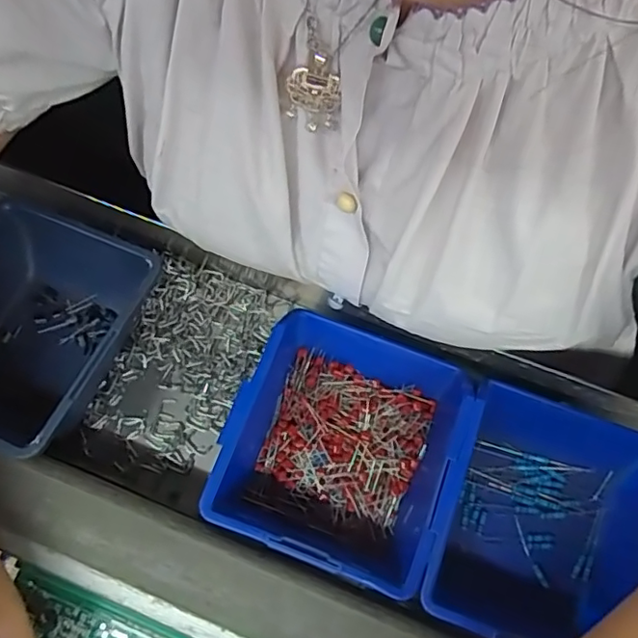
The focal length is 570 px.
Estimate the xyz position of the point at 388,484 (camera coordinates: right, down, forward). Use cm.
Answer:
(4.2, 10.0, 34.6)

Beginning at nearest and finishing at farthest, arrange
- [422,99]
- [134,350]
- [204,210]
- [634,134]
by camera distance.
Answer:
[634,134], [422,99], [204,210], [134,350]

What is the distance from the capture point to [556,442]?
0.369 m

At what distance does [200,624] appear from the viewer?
285 mm

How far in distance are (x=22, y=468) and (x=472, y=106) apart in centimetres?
27.6

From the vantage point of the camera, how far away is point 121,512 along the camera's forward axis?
0.298m

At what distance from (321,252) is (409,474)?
148mm

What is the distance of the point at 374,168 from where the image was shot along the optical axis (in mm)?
247

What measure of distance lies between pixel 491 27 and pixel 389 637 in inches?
10.68

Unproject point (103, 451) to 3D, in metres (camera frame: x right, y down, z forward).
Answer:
(-0.137, 0.084, 0.364)

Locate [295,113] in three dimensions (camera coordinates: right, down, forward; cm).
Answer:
(-1.0, -8.6, 23.8)

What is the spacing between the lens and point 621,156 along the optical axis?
0.648ft

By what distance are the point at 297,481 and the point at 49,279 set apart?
0.725 ft

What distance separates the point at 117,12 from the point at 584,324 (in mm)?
254

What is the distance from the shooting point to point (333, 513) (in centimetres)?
34.6

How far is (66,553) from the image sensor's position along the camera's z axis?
292 millimetres

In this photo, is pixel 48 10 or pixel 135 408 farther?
pixel 135 408

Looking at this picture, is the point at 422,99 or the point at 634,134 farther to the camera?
the point at 422,99

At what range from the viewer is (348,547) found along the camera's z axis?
0.340 m

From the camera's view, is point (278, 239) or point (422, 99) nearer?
point (422, 99)

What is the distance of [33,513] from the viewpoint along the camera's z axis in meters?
0.295

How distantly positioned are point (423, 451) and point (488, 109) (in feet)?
0.692

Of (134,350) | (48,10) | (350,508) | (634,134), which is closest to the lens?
(634,134)
